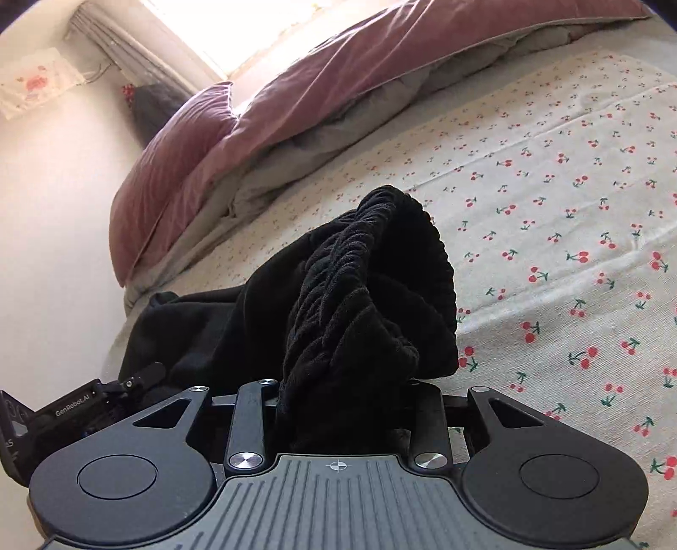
Which object, the spot at [237, 163] or the spot at [103, 136], has more distance to the camera? The spot at [103, 136]
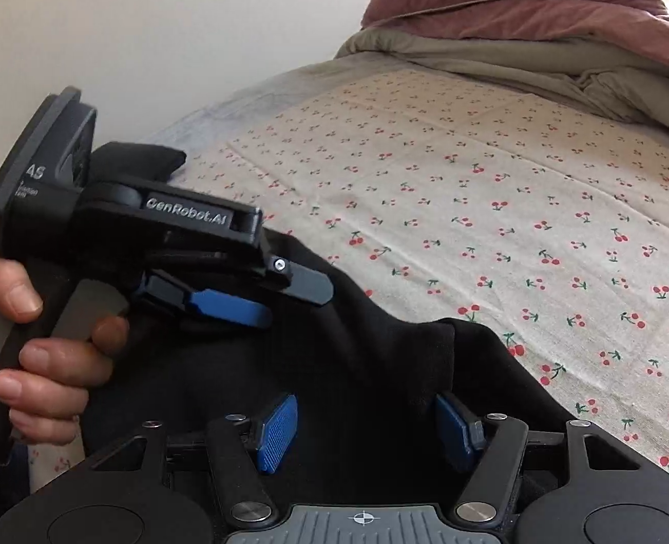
Which object, the spot at [523, 387] or the spot at [222, 143], has more distance to the camera? The spot at [222, 143]
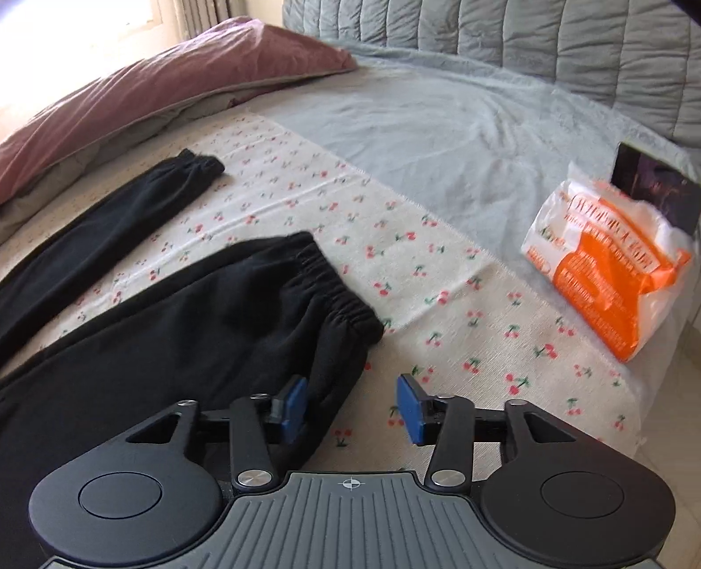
Which object, the spot at [271, 377] or the spot at [403, 449], has more distance to the camera? The spot at [271, 377]
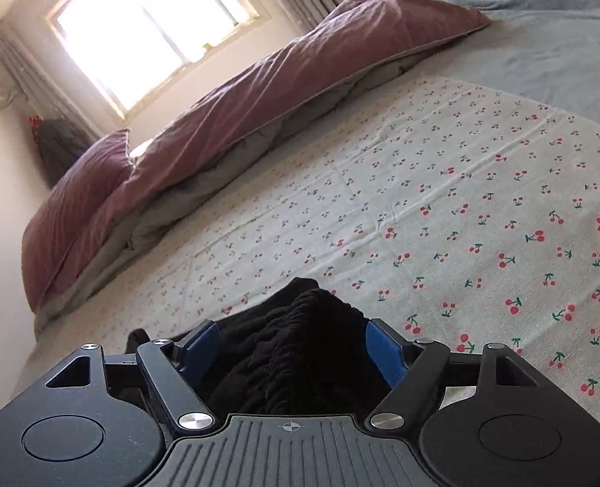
Which object, the spot at [196, 7] or the spot at [501, 331], has more distance to the camera? The spot at [196, 7]
